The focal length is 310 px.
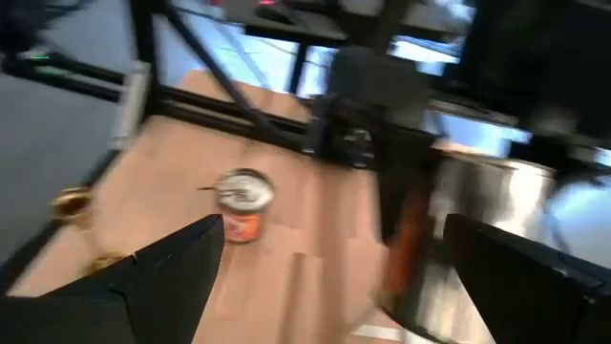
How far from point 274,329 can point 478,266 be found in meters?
0.368

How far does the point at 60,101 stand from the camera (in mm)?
1650

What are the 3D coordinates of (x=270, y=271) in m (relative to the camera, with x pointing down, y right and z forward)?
(0.144, -0.059, 0.447)

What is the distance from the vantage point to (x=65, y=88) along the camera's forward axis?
584 mm

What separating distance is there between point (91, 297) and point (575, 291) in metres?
0.092

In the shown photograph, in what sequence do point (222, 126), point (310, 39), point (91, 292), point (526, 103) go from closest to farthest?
1. point (91, 292)
2. point (526, 103)
3. point (222, 126)
4. point (310, 39)

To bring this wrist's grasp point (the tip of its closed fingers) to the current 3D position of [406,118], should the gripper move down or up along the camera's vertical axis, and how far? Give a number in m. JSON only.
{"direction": "up", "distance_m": 0.041}

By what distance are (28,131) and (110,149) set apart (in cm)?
141.5

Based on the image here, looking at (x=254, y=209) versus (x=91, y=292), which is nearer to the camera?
(x=91, y=292)

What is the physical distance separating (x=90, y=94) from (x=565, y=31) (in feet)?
2.320

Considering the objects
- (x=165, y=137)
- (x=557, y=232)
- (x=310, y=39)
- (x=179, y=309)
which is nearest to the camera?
(x=179, y=309)

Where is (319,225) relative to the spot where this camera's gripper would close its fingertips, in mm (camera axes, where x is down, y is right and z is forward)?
(71, 3, 413)

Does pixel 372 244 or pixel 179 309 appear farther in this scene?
pixel 372 244

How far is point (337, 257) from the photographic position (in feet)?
1.606

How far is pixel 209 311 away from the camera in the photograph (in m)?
0.392

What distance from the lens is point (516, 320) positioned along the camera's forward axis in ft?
0.248

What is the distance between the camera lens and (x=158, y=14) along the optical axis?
1.550 feet

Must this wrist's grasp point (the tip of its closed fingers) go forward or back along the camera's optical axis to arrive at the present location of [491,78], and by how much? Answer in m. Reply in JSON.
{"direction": "forward", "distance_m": 0.038}

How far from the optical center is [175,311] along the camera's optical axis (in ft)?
0.244

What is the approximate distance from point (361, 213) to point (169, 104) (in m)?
0.424

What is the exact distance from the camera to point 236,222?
16.50 inches

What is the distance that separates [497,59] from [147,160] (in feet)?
1.734

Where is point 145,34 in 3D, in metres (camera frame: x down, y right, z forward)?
(-0.219, -0.265, 0.489)

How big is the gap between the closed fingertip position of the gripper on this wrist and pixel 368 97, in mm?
53

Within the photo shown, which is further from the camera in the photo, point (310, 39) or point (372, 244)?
point (310, 39)

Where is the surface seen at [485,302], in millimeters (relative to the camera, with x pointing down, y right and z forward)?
(37, 49, 86)

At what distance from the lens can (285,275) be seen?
448mm
